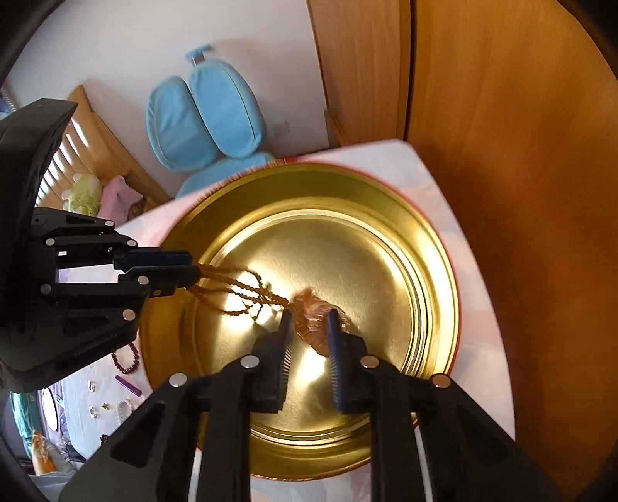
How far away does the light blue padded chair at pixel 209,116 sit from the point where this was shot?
About 658 millimetres from the camera.
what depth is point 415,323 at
The camera is 204 millimetres from point 415,323.
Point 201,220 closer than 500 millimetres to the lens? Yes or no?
yes
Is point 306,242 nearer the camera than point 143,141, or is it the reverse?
Point 306,242, it seems.
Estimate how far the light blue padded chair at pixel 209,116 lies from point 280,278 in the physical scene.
It's about 726 millimetres.
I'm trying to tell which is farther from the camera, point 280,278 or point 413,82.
Point 413,82 is further.
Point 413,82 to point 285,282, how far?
~387 millimetres
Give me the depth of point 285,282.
The camera is 248 millimetres from point 285,282.
